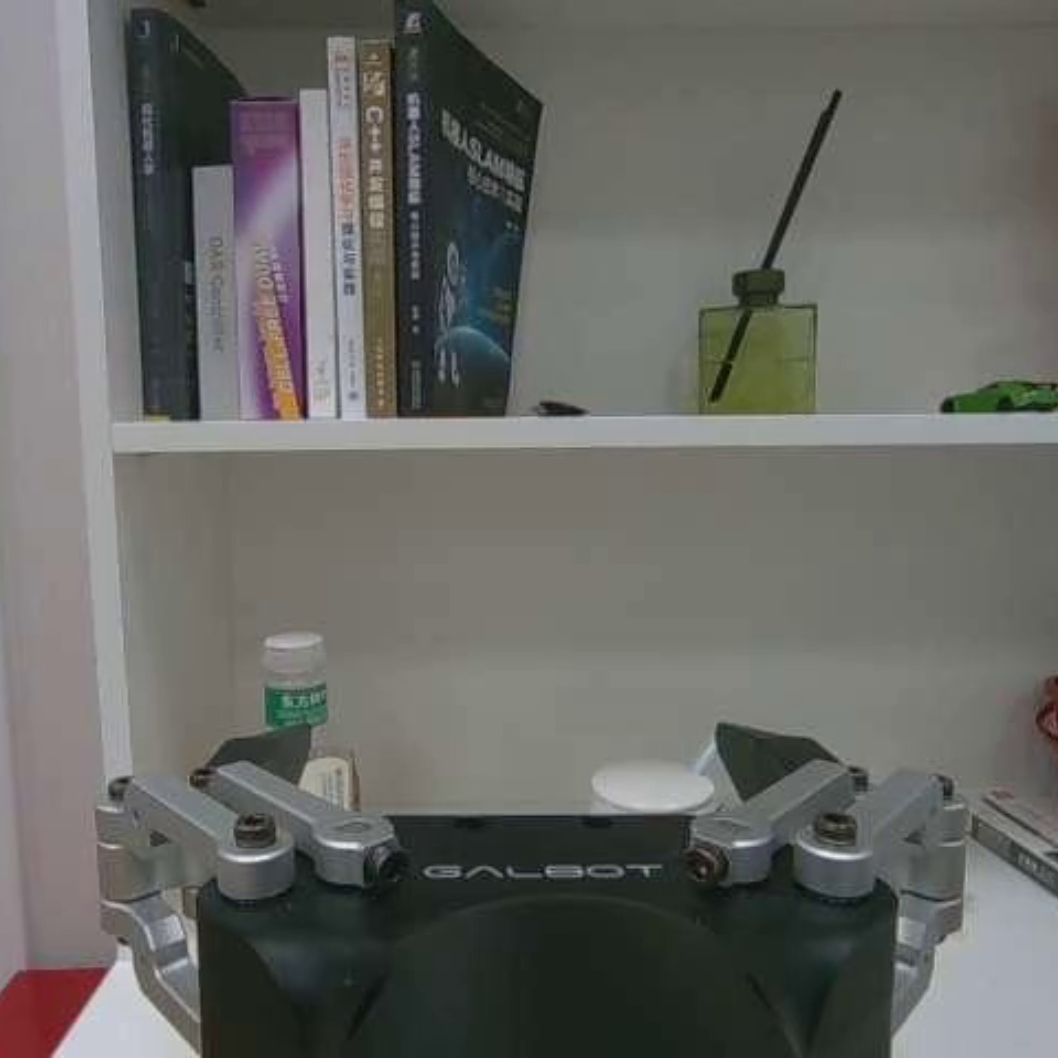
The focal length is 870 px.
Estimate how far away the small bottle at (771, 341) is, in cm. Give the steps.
Physical span ~ 8.7 cm
Edge pixels: (699, 341), (814, 341)
Span in the image = 814 - 699 = 115 px
Distance from the camera = focal length * physical span / span in the image = 870 * 8.7 / 115 = 65.8 cm
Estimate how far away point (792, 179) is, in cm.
73.1
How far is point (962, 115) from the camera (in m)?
0.724
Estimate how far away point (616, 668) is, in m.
0.782
